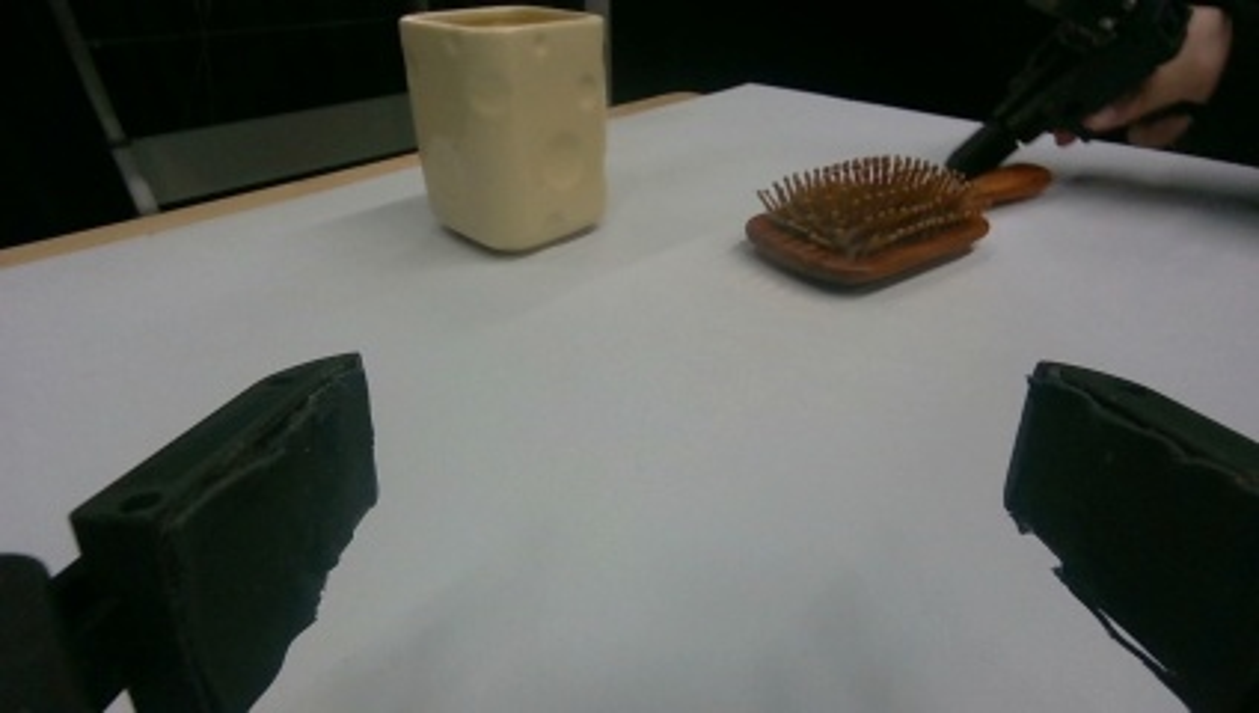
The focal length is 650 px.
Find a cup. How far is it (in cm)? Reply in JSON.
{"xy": [506, 60], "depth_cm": 29.0}
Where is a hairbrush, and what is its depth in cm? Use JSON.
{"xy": [871, 215], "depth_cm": 31.8}
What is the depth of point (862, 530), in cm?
19.1
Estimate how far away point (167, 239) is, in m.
0.374
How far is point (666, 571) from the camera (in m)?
0.179
